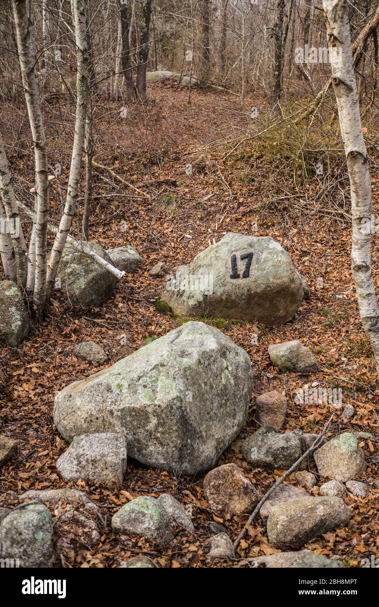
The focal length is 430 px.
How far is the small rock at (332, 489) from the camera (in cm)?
399.0
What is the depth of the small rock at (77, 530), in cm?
314.6
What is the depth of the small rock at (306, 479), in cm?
417.2
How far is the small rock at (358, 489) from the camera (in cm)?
398.4
